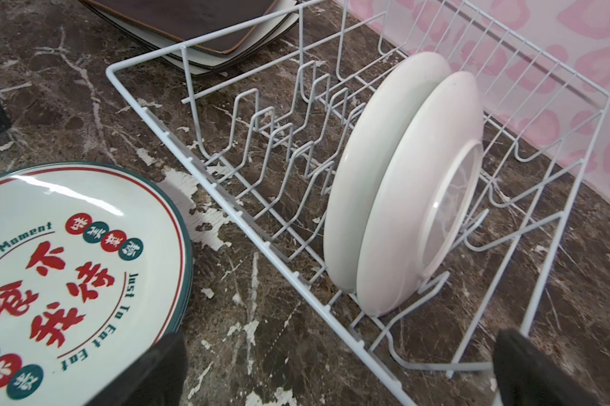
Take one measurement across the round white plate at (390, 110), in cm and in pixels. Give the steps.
Actual size ≈ 15.6 cm
Edge pixels: (327, 269), (423, 52)
Apparent size = sqrt((423 - 327)^2 + (269 - 52)^2) = 237 px
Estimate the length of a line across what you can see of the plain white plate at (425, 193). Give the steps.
Actual size ≈ 17.9 cm
Edge pixels: (374, 316), (473, 76)
Apparent size = sqrt((473 - 374)^2 + (316 - 76)^2) = 260 px
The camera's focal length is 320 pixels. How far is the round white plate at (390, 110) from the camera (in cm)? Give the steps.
Distance from the camera = focal length * actual size / apparent size = 320 * 15.6 / 237 = 21.1 cm
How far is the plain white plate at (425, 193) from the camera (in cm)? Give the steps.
Distance from the camera = focal length * actual size / apparent size = 320 * 17.9 / 260 = 22.0 cm
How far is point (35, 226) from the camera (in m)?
0.257
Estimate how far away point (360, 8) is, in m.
0.617
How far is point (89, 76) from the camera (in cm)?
36.7
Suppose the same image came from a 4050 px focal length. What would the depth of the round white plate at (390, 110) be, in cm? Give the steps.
Distance from the camera = focal length * actual size / apparent size = 4050 * 15.6 / 237 = 266.6 cm
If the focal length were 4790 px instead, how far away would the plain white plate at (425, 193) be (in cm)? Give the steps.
Distance from the camera = focal length * actual size / apparent size = 4790 * 17.9 / 260 = 329.8 cm
